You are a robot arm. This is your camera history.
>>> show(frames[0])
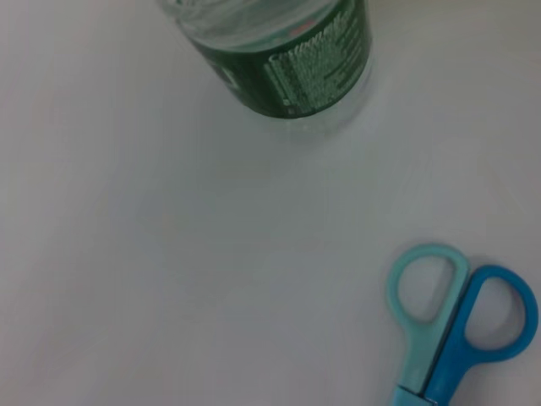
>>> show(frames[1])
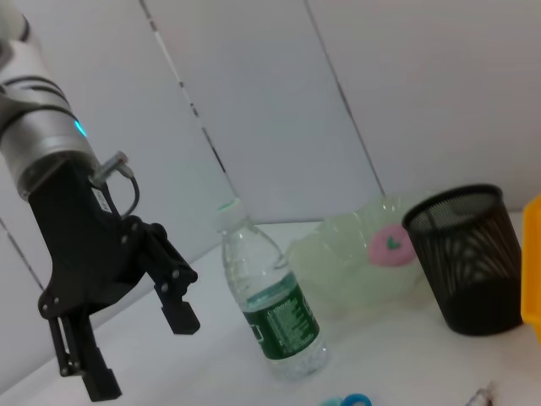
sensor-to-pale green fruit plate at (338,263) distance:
654 mm
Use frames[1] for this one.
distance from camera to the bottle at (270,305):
457 mm
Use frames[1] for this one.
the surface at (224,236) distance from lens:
463 mm
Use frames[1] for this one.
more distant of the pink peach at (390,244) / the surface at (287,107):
the surface at (287,107)
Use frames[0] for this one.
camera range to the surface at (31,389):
227 mm
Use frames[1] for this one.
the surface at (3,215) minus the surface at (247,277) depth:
389 mm
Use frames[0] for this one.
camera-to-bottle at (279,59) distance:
147 mm
